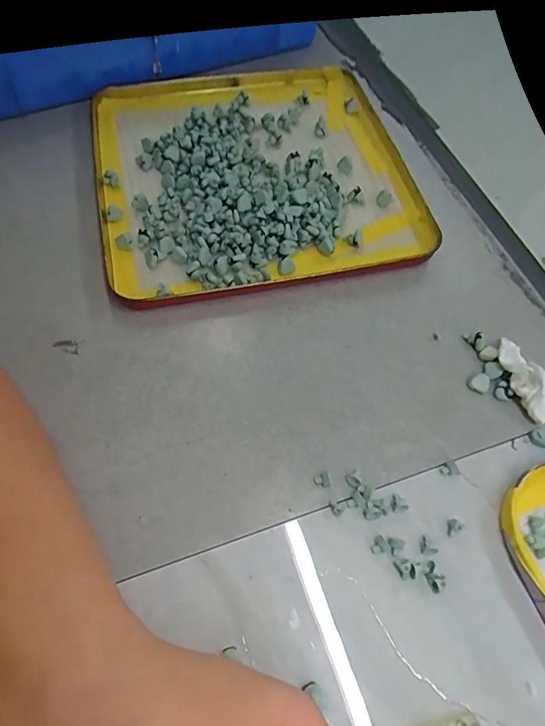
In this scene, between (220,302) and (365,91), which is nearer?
(220,302)

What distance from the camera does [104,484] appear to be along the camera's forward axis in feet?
0.882

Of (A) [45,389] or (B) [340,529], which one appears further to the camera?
(A) [45,389]

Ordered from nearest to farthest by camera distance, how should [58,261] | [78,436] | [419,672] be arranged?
[419,672]
[78,436]
[58,261]

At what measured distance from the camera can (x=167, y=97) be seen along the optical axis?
0.430 meters

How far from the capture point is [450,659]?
9.31 inches

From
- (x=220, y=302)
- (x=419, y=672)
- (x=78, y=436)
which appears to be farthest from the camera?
(x=220, y=302)

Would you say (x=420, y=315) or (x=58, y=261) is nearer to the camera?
(x=420, y=315)

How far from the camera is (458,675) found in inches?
9.18

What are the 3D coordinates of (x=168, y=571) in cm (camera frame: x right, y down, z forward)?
(-5.4, 10.8, 25.1)

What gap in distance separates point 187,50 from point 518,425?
1.358 feet

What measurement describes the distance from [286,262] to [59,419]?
179 mm

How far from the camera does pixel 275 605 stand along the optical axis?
0.244 metres

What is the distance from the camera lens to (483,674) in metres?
0.234

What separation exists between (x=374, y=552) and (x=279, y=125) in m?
0.346

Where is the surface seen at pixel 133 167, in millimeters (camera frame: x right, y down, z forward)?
(-110, -154, 383)

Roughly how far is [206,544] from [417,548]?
112 mm

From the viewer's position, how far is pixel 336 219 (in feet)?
1.185

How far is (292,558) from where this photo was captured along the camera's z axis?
255 millimetres

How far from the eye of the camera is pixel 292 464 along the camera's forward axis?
281 mm

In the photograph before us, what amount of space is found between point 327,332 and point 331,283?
4.1 centimetres

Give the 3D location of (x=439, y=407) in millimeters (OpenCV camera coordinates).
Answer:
(103, 28, 300)

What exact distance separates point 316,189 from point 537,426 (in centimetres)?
23.0
